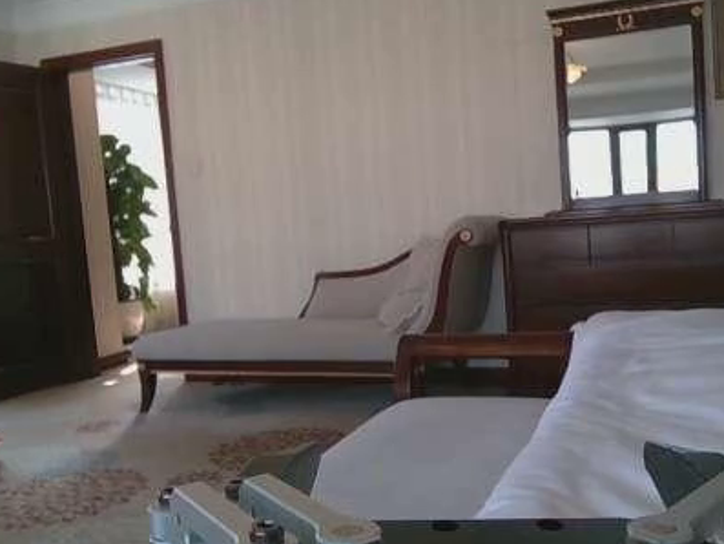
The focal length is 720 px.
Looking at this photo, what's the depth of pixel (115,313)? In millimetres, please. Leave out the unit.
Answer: 5199
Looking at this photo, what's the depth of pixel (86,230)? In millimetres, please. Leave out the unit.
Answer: 4970
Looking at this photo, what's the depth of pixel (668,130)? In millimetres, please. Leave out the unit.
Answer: 3322
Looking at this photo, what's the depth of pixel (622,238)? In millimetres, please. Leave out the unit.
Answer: 3023
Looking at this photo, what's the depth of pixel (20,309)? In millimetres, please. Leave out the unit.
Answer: 4551
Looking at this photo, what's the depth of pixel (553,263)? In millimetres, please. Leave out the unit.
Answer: 3155
